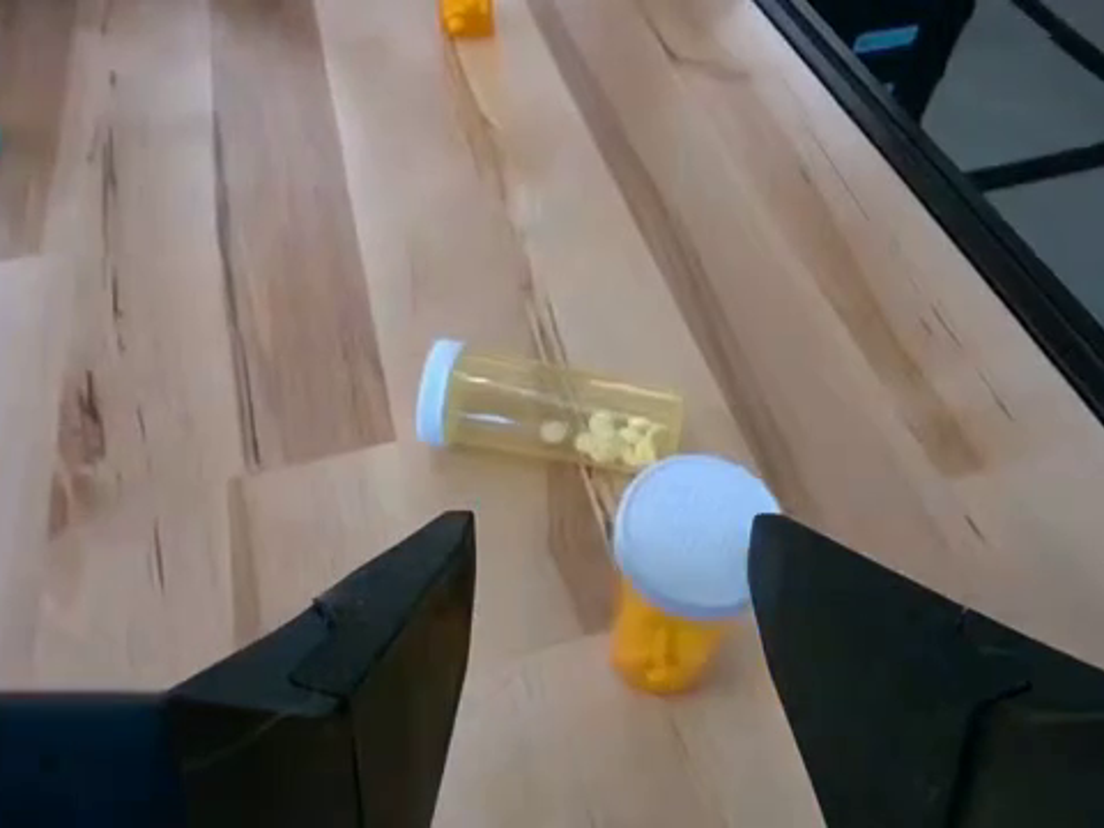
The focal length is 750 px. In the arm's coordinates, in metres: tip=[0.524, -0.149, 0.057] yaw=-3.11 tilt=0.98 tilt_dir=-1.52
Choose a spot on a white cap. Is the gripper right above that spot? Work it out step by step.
White cap: at (686, 573)
Going straight down, the gripper lands at: (626, 563)
Gap right in the image ≈ 0.009 m
Gap up in the image ≈ -0.001 m
Image right, in the arm's axes = (cos(yaw), sin(yaw)) = (cos(-3.11), sin(-3.11)) = (-1.000, -0.032)
Image up, in the arm's axes = (-sin(yaw), cos(yaw)) = (0.032, -1.000)
Move = gap right × image right + gap up × image up = 0.009 × (-1.000, -0.032) + (-0.001) × (0.032, -1.000) = (-0.009, 0.001) m
Target = tip + move = (0.524, -0.149) + (-0.009, 0.001) = (0.515, -0.148) m
Length of the move = √((-0.009)² + 0.001²) = 0.009 m
Lined up (within 0.02 m)? 0.009 < 0.02, so yes
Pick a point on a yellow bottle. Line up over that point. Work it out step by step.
Yellow bottle: at (543, 415)
Going straight down, the gripper lands at: (626, 563)
Gap right in the image ≈ -0.016 m
Gap up in the image ≈ 0.068 m
Image right, in the arm's axes = (cos(yaw), sin(yaw)) = (cos(-3.11), sin(-3.11)) = (-1.000, -0.032)
Image up, in the arm's axes = (-sin(yaw), cos(yaw)) = (0.032, -1.000)
Move = gap right × image right + gap up × image up = -0.016 × (-1.000, -0.032) + 0.068 × (0.032, -1.000) = (0.018, -0.067) m
Target = tip + move = (0.524, -0.149) + (0.018, -0.067) = (0.542, -0.216) m
Length of the move = √(0.018² + (-0.067)²) = 0.069 m
Already lined up (within 0.02 m)? 0.069 ≥ 0.02, so no
